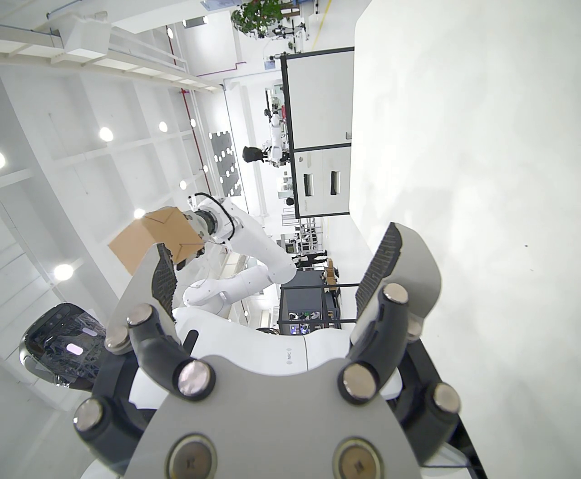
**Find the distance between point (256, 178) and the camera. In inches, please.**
267.7 inches.

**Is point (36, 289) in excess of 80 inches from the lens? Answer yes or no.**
Yes.

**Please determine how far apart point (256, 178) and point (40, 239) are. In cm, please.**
506.1 centimetres.

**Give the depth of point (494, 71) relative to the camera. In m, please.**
0.180 metres.

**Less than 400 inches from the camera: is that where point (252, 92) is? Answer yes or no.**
Yes.

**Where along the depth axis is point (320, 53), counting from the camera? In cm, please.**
80.4 centimetres.

